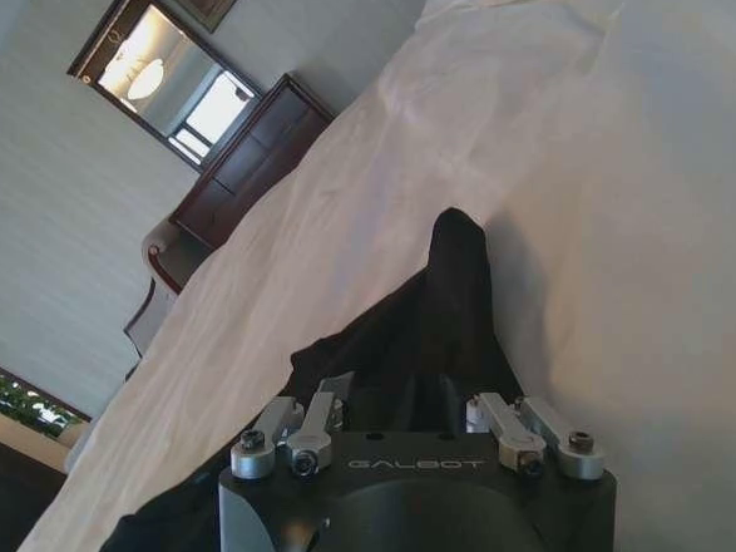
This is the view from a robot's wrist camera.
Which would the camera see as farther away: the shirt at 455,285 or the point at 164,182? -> The point at 164,182
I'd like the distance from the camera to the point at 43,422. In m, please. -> Approximately 4.493 m
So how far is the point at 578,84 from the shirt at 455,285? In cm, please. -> Approximately 14.1 cm
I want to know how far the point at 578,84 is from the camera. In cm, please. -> Approximately 28.2 cm
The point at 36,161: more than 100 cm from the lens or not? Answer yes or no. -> Yes
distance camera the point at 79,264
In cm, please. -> Approximately 352.8 cm
